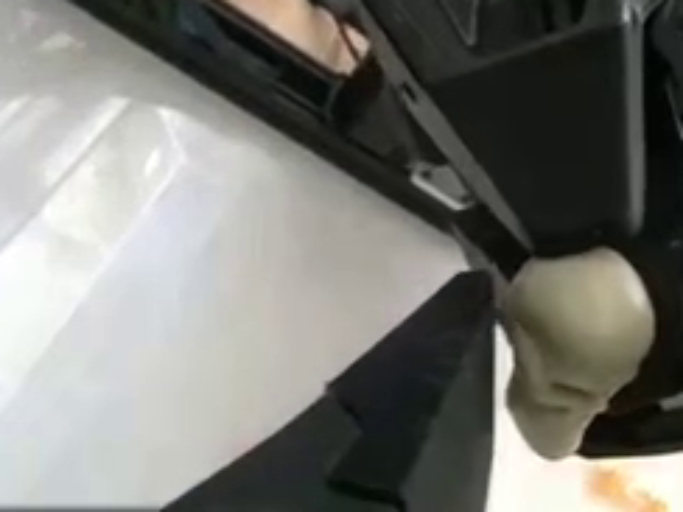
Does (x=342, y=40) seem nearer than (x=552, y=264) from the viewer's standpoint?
No

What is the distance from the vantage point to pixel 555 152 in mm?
104

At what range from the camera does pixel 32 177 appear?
0.432 meters

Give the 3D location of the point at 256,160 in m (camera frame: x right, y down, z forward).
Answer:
(-0.045, -0.054, 0.529)

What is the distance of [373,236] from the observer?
54.1 centimetres

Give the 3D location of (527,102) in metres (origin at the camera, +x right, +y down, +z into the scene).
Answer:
(0.023, -0.019, 0.111)

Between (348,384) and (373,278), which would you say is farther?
(373,278)

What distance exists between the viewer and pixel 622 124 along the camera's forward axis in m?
0.102

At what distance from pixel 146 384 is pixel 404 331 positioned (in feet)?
1.022

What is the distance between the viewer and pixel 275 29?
0.618 m

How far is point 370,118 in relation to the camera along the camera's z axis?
55.4 centimetres

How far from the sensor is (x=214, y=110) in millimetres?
542

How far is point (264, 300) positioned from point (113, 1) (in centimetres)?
20.4

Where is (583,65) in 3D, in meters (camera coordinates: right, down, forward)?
(0.030, -0.024, 0.110)

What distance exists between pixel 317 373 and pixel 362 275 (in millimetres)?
84

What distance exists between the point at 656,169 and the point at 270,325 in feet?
1.028

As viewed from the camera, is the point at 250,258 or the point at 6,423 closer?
the point at 6,423

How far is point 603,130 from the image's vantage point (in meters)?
0.103

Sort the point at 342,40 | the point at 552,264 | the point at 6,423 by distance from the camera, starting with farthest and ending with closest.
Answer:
the point at 342,40 > the point at 6,423 > the point at 552,264

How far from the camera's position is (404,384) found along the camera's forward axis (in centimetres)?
7.7

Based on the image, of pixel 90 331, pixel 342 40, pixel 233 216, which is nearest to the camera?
pixel 90 331

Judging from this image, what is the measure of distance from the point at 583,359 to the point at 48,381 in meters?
0.302
